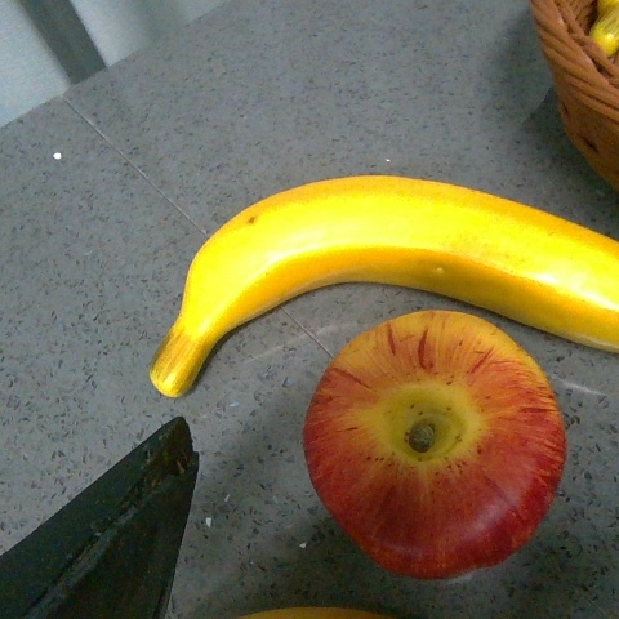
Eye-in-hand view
The estimated depth of the banana at column 477, row 248 from the camera is 17.6 cm.
In reality, the apple at column 435, row 431 is 6.3 cm wide.
The real-world distance between the banana at column 477, row 248 and the apple at column 435, row 431 is approximately 7.5 cm.
